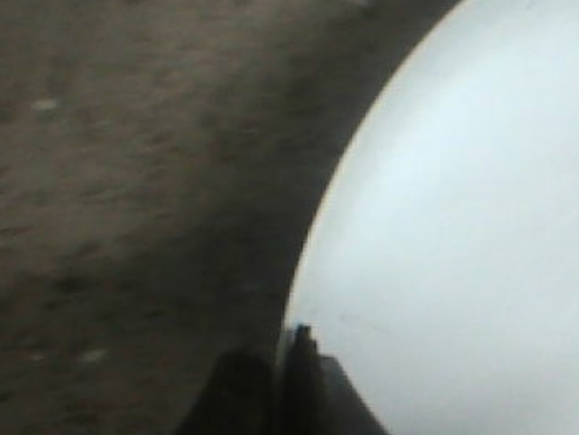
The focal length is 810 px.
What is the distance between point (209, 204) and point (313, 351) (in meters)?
0.06

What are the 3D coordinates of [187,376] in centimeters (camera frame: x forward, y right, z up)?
(16.8, -2.1, -3.3)

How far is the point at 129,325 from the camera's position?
6.48 inches

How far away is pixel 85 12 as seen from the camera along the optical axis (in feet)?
0.56

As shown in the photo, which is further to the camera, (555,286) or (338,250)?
(555,286)

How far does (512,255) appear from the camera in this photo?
0.560 ft

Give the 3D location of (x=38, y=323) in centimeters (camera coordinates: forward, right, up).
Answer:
(15.8, -4.9, -2.1)

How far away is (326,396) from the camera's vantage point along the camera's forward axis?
10.7 centimetres

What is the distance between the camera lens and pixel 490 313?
6.65 inches

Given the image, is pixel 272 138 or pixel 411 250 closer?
pixel 411 250

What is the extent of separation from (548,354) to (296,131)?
7.4 centimetres

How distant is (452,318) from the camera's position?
0.17 m

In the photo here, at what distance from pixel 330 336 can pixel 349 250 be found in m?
0.02

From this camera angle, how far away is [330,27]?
19.1 centimetres

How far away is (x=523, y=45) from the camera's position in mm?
167

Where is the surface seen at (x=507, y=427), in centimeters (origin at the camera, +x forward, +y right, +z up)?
(17.2, 4.6, -4.5)

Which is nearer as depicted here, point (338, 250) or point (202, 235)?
point (338, 250)

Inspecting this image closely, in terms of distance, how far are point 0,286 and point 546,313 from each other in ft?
0.37

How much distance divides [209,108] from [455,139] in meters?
0.05

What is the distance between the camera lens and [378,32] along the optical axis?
19.6 cm

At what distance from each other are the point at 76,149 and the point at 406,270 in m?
0.07
